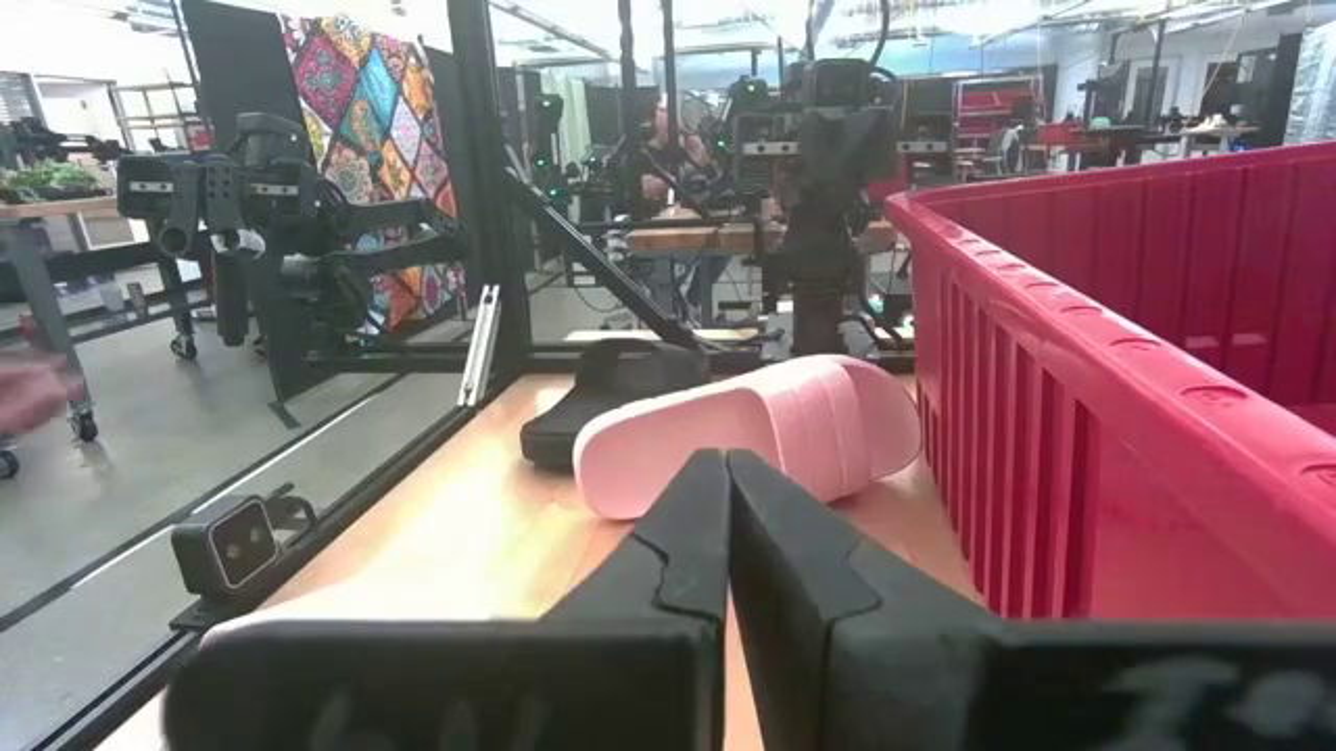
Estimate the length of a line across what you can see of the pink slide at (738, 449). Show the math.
Actual size: about 24.3 cm
Opposite edges: (584, 491), (913, 403)
Size in pixels = sqrt((913 - 584)^2 + (491 - 403)^2) = 341 px
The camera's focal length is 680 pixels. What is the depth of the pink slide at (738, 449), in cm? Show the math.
Distance from the camera = focal length * actual size / size in pixels = 680 * 24.3 / 341 = 48.5 cm
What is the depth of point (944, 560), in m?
0.413
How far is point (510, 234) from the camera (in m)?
0.782
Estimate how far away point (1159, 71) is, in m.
4.727
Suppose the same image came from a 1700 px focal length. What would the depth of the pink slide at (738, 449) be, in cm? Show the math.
Distance from the camera = focal length * actual size / size in pixels = 1700 * 24.3 / 341 = 121.1 cm
